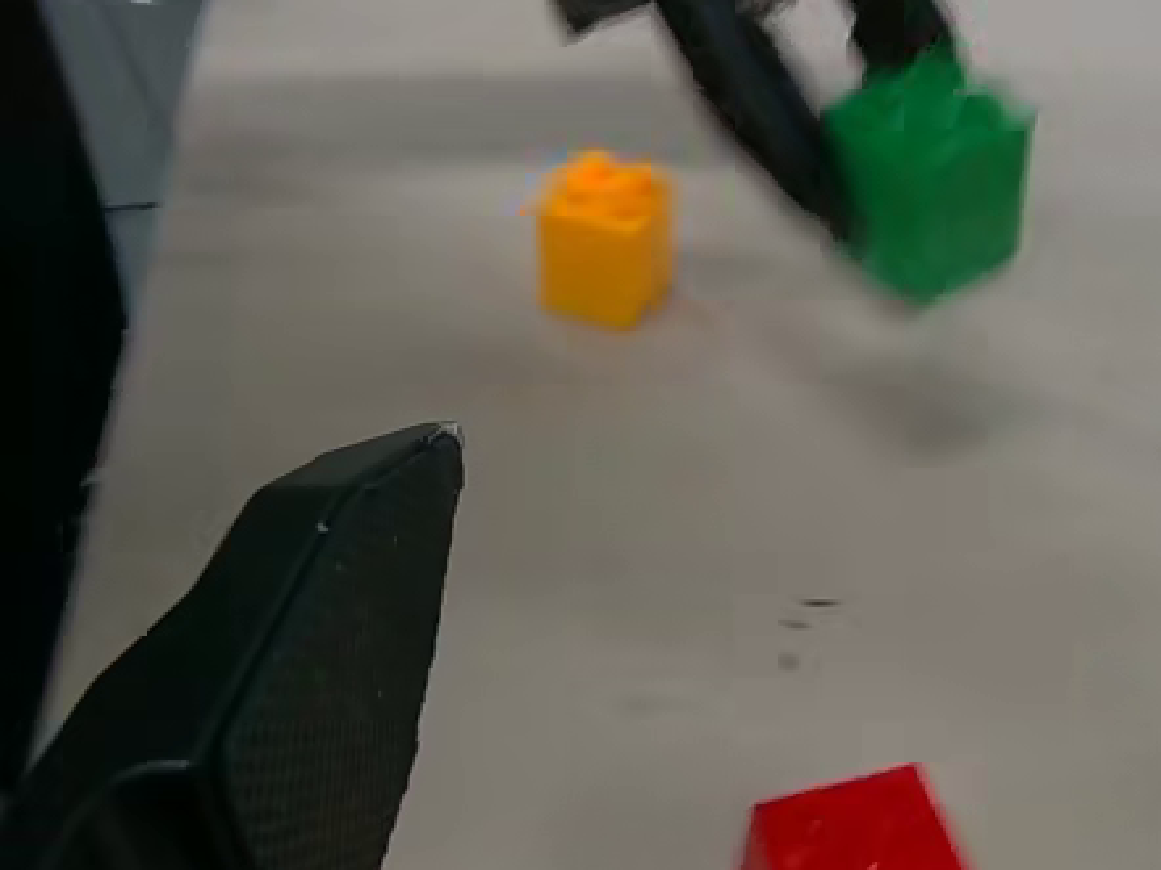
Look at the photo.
Judging by the image, how wide do you think the yellow-orange cube located at 605,216 is? (Unit: centimeters)
around 3.7 cm
Based on this photo, what's the distance between the yellow-orange cube located at 605,216 and the green cube located at 931,145? (Unit: centimeters)
around 8.7 cm
